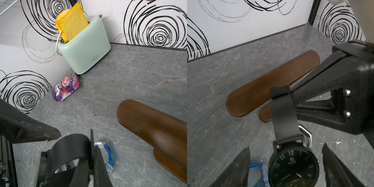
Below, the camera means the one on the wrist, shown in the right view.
**Question:** Left/right offset of the watch near x=293, y=165 with respect to the end effector?
**Answer:** right 0.6 cm

